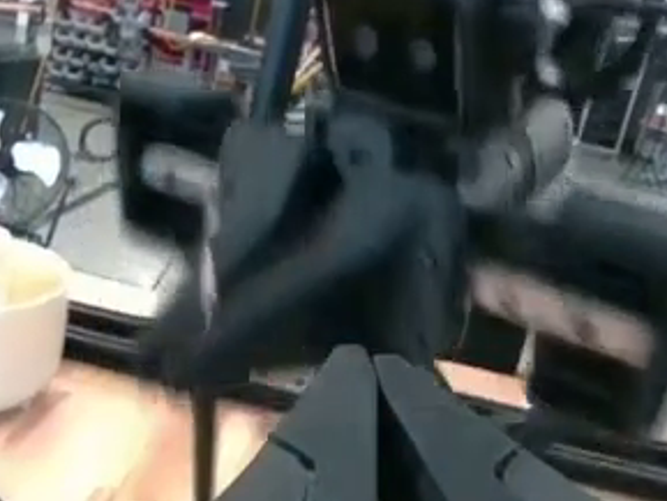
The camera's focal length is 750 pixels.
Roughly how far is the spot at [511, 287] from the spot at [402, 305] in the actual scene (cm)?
Roughly 3.1 cm in a straight line.
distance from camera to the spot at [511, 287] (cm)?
About 20.1 cm from the camera.
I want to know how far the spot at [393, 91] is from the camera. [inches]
8.7 in.
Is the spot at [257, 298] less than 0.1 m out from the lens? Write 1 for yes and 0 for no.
0
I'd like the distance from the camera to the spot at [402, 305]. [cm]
Its depth is about 19.3 cm.
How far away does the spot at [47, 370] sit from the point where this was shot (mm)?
Somewhere near 525 mm.
